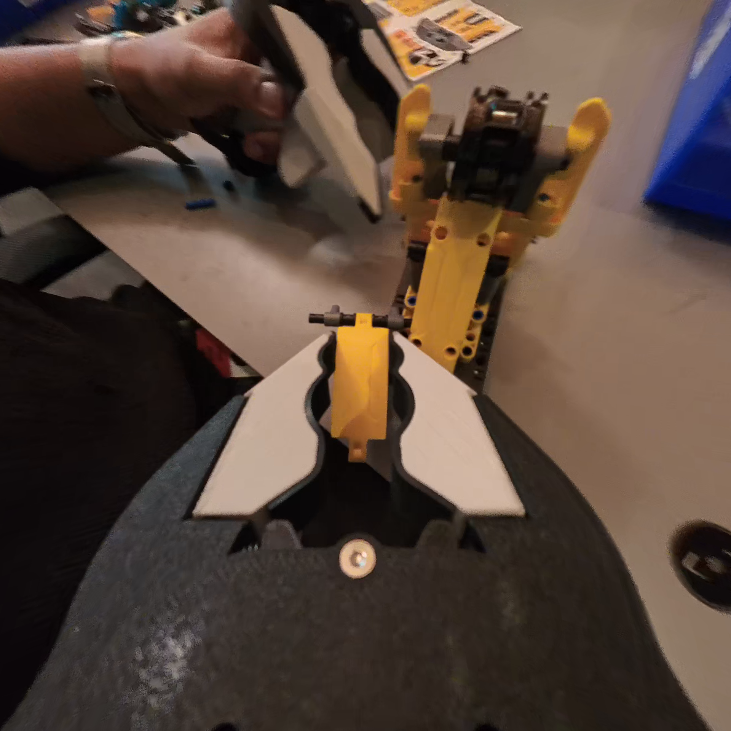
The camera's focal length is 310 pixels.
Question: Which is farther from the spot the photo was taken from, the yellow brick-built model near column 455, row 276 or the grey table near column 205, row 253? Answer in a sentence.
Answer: In terms of distance to the camera, between the yellow brick-built model near column 455, row 276 and the grey table near column 205, row 253 the larger belongs to the grey table.

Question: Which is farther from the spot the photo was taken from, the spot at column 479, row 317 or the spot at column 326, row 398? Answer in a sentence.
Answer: In terms of distance to the camera, between the spot at column 479, row 317 and the spot at column 326, row 398 the larger belongs to the spot at column 479, row 317.

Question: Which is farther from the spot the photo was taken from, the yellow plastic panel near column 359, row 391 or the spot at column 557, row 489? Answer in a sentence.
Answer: In terms of distance to the camera, between the yellow plastic panel near column 359, row 391 and the spot at column 557, row 489 the larger belongs to the yellow plastic panel near column 359, row 391.

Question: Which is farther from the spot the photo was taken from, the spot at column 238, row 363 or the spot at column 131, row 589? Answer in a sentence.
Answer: In terms of distance to the camera, between the spot at column 238, row 363 and the spot at column 131, row 589 the larger belongs to the spot at column 238, row 363.

